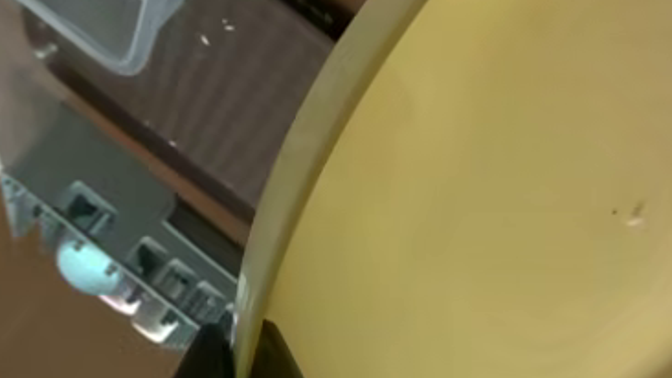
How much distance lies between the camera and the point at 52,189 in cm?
59.4

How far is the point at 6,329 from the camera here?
3.495 ft

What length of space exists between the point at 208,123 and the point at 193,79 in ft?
0.175

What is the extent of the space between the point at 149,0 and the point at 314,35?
0.147 m

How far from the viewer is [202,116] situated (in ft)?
1.524

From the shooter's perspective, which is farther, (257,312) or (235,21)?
(235,21)

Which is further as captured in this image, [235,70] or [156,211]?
[156,211]

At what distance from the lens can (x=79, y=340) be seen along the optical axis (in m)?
1.109

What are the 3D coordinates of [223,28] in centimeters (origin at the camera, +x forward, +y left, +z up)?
(35.6, 6.9, 9.9)

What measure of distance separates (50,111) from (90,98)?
0.461 feet

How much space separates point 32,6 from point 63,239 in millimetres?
606

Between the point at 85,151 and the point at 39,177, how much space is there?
0.183 ft

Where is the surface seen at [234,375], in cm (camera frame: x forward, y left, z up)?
(8.0, 1.4, -2.5)

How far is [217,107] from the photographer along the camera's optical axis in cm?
44.1

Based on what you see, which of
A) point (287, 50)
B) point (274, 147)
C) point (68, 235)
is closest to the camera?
point (287, 50)

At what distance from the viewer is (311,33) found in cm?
31.9

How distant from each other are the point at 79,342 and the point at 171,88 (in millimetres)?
842

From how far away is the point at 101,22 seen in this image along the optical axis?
0.772 feet

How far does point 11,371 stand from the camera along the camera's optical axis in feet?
3.456

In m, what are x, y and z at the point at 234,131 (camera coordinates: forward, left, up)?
(0.457, 0.080, 0.045)

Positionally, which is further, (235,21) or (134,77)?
(134,77)

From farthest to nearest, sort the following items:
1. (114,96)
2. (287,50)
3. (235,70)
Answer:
(114,96)
(235,70)
(287,50)

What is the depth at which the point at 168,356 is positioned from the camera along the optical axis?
117.0 cm
